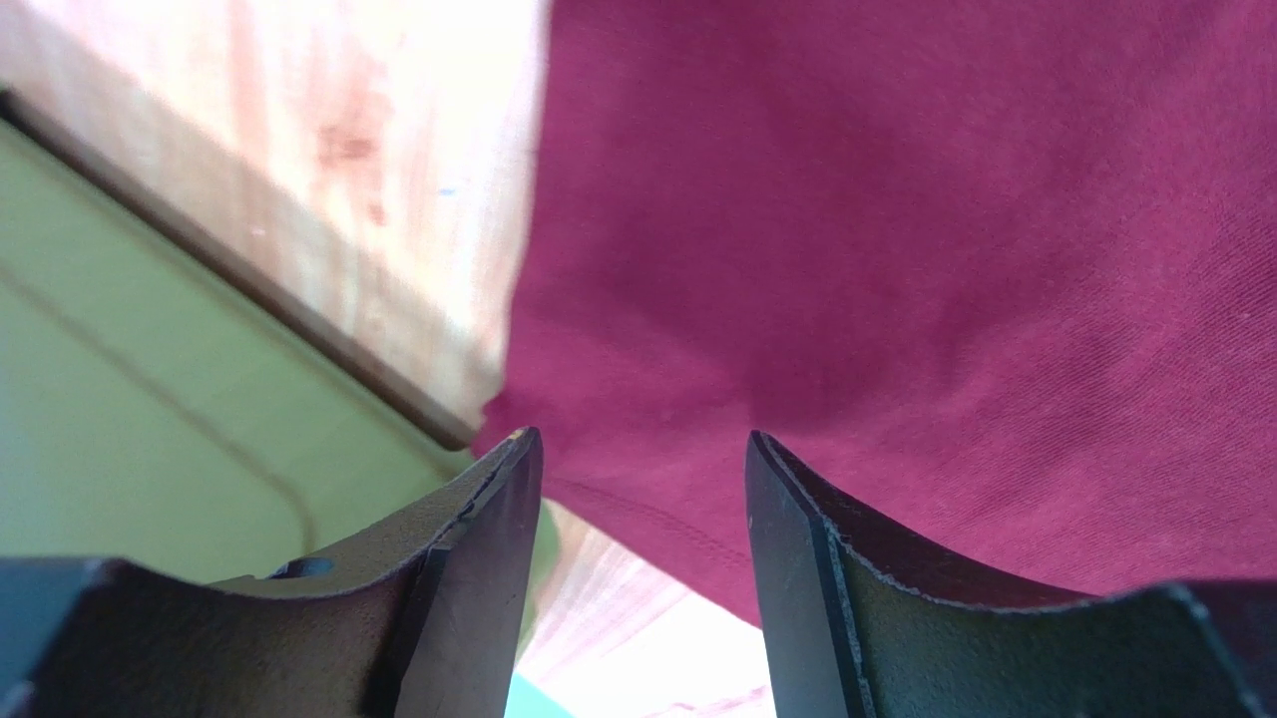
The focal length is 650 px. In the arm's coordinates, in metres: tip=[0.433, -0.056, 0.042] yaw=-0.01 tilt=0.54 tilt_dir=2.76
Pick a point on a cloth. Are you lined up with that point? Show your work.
Cloth: pixel (902, 250)
Going straight down, the gripper lands at: (699, 377)
Error right in the image ≈ 0.040 m
Error up in the image ≈ 0.047 m
Image right, in the arm's axes = (cos(yaw), sin(yaw)) = (cos(-0.01), sin(-0.01)) = (1.000, -0.010)
Image up, in the arm's axes = (-sin(yaw), cos(yaw)) = (0.010, 1.000)
Move = error right * image right + error up * image up = 0.040 * (1.000, -0.010) + 0.047 * (0.010, 1.000) = (0.040, 0.047) m
Goal = tip + move = (0.433, -0.056) + (0.040, 0.047) = (0.473, -0.009) m
Length of the move = sqrt(0.040^2 + 0.047^2) = 0.062 m
Lined up (within 0.02 m)? 0.062 >= 0.02, so no
